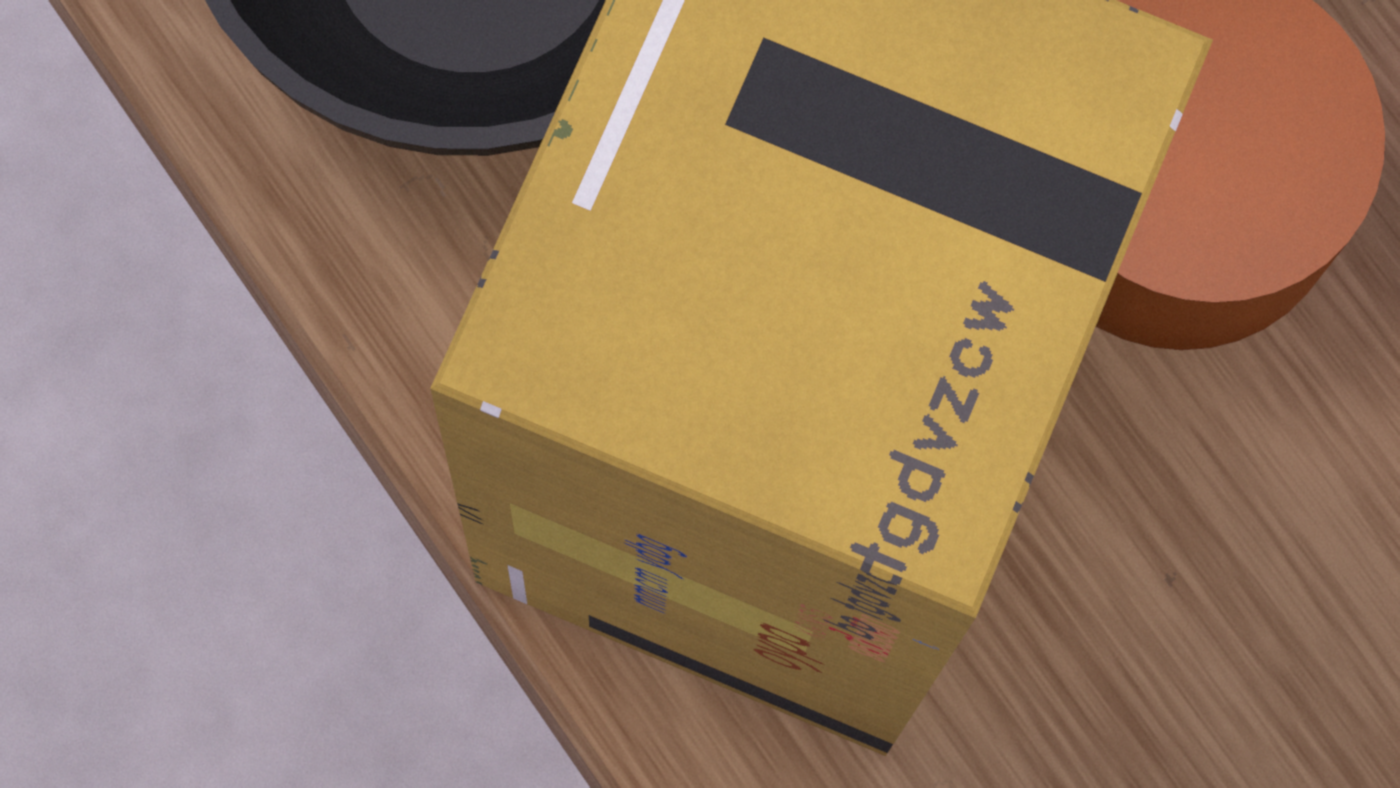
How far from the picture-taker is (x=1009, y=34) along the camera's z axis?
37.9 cm

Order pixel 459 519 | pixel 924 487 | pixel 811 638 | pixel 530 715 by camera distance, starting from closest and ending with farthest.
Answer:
pixel 924 487
pixel 811 638
pixel 459 519
pixel 530 715

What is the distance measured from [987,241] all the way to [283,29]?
15.4cm

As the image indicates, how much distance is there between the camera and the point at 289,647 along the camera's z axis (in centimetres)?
126.7

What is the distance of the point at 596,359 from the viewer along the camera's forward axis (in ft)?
1.213

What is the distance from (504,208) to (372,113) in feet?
0.117

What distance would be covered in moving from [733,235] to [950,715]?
0.135m

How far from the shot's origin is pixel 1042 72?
37.8cm

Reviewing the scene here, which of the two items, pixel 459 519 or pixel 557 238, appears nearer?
pixel 557 238

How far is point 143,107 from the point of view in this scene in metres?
0.507

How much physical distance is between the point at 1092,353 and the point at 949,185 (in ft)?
0.429

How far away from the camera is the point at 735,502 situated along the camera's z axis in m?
0.367

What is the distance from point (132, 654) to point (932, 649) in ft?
2.966

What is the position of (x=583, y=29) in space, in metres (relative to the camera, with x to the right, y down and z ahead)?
(-0.017, -0.053, 0.505)

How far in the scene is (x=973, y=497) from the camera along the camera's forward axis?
0.368 m

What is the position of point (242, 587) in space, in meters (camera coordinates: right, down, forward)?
(-0.167, 0.070, 1.271)

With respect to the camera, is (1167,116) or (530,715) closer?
(1167,116)

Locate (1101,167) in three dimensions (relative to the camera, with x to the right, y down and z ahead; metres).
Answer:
(0.043, -0.024, 0.376)

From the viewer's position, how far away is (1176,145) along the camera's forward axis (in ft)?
1.569

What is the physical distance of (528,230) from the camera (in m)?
0.373

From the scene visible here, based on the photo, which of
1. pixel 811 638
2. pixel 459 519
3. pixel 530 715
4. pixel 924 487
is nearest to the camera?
pixel 924 487

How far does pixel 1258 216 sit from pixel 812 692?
0.090 meters
